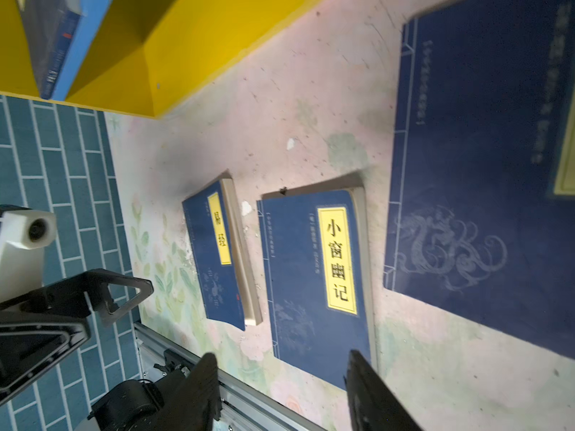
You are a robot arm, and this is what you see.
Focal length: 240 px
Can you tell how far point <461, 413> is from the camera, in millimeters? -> 187 millimeters
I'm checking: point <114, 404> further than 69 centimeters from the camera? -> no
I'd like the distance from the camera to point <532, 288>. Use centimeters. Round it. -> 15 centimeters
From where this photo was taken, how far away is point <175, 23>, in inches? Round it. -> 13 inches
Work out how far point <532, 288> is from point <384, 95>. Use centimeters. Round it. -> 15 centimeters
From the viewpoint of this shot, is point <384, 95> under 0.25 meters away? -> yes
